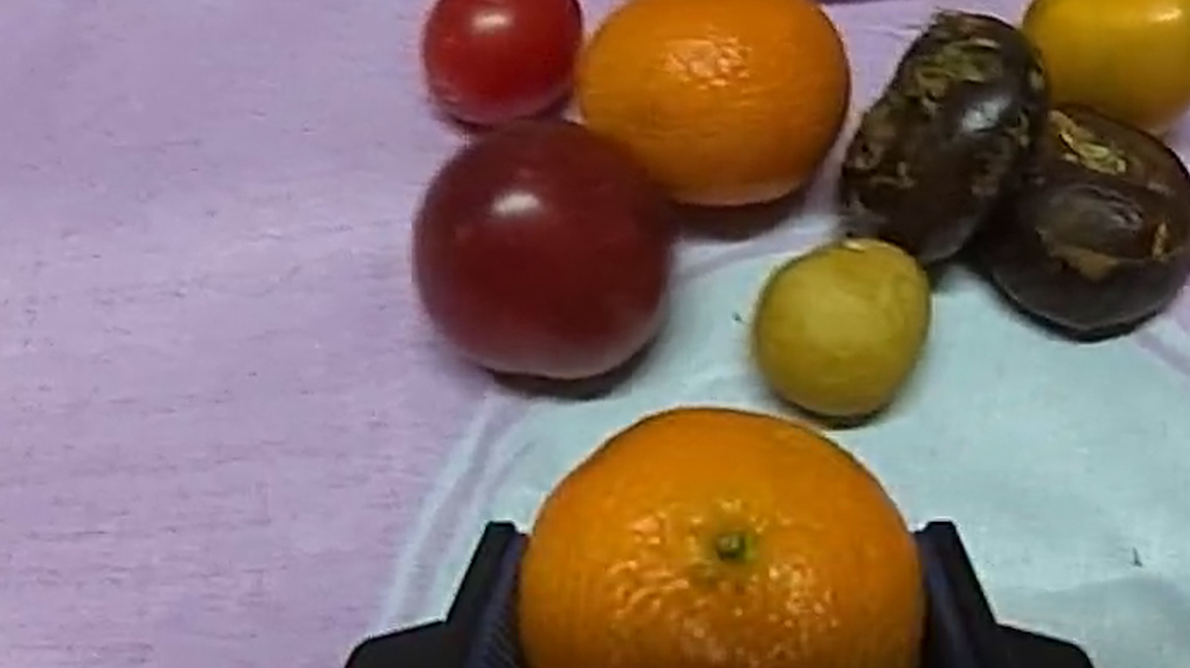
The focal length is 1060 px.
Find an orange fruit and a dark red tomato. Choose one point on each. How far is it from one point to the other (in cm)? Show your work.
Orange fruit: at (718, 594), depth ≈ 9.7 cm
Dark red tomato: at (546, 245), depth ≈ 14.1 cm
Gap across the image ≈ 4.1 cm
Depth gap = 14.1 - 9.7 = 4.4 cm
Distance = √(gap across the image² + depth gap²) = √(4.1² + 4.4²) = 6.0 cm
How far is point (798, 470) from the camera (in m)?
0.107
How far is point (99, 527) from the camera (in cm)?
13.9
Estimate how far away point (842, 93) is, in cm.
17.2
